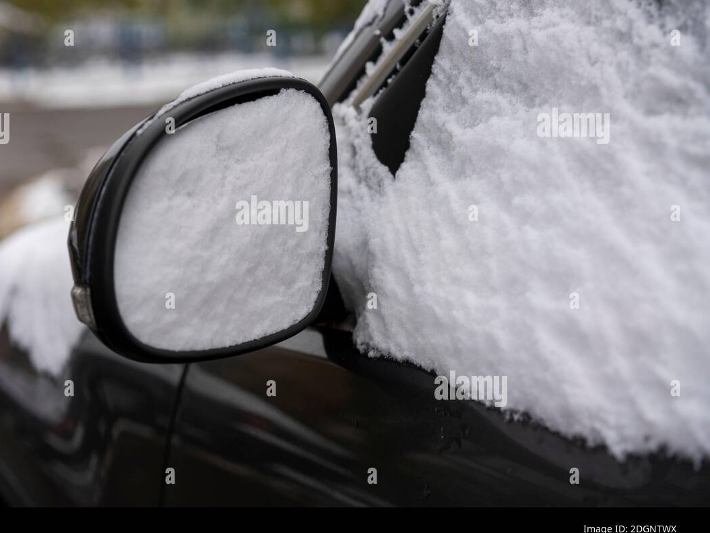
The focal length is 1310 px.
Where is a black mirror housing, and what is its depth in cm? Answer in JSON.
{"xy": [275, 246], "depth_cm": 96.4}
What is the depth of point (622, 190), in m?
0.939
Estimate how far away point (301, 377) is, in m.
0.983
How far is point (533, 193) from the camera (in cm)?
94.9
